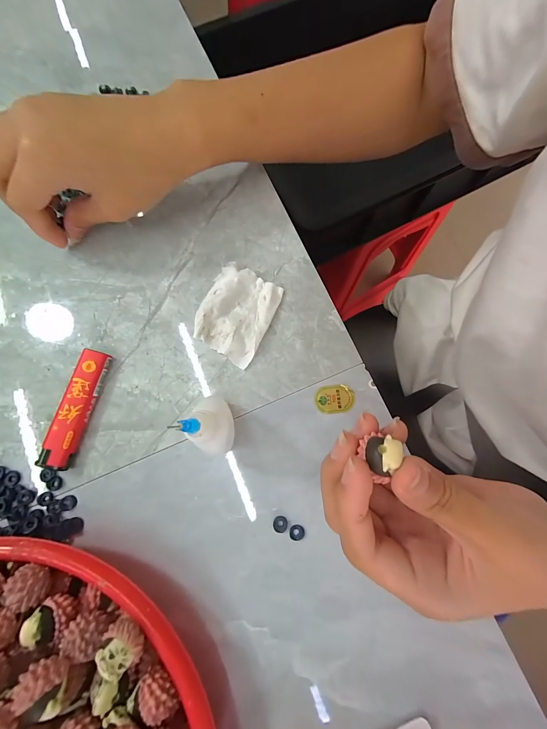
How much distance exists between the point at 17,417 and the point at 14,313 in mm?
78

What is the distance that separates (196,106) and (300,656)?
33.0 cm

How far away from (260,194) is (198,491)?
228 millimetres

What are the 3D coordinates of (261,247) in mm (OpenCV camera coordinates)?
(-9, -91, 223)

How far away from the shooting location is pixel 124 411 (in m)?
0.20

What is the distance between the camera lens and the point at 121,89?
0.802 feet

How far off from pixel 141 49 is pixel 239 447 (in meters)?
0.37

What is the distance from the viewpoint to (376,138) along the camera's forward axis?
0.23m

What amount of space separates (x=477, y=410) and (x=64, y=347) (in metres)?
0.34

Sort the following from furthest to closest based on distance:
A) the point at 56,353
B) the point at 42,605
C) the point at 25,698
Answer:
the point at 56,353, the point at 42,605, the point at 25,698

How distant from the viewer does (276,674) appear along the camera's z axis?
6.42 inches

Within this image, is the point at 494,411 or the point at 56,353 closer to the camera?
the point at 56,353

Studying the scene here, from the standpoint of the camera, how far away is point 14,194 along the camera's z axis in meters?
0.17

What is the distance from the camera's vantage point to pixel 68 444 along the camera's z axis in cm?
18.2

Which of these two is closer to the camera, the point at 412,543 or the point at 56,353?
the point at 412,543

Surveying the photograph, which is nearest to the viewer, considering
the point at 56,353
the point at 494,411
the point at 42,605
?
the point at 42,605

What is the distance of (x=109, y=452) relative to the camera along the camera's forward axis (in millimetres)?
191

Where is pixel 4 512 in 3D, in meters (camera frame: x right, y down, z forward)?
(-0.169, 0.093, 0.180)

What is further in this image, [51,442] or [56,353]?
[56,353]

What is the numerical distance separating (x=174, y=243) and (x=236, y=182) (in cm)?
7.3

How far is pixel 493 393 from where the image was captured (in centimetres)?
24.0

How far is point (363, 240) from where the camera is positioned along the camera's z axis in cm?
48.0

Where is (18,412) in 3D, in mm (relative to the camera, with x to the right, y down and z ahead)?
(-174, 32, 197)
